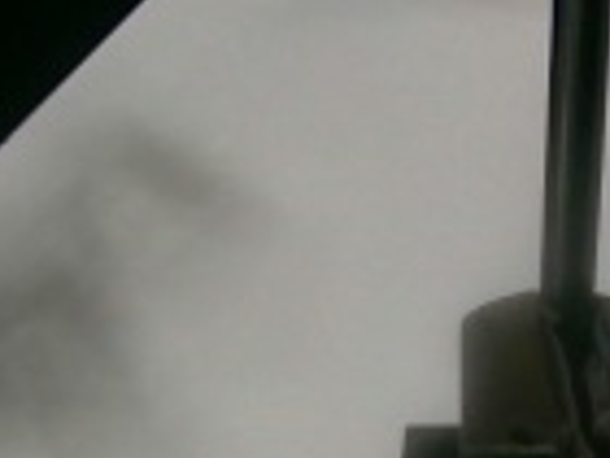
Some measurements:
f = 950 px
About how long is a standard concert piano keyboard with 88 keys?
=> It is about 1.2 metres long.
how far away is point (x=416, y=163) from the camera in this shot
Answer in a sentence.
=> Its depth is about 0.322 metres.
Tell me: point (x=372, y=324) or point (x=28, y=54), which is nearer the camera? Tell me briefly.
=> Point (x=372, y=324), by the look of it.
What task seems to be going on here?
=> It isn't clear, as the view shows mostly a plain pale area with no obvious activity.
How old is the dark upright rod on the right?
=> Can't tell from a photo.
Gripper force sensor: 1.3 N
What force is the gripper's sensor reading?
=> 1.3 N
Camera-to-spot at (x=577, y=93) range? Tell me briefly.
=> Around 0.075 metres.
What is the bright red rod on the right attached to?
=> The rod isn't red; it's dark, and its lower end meets a rounded dark grey part.
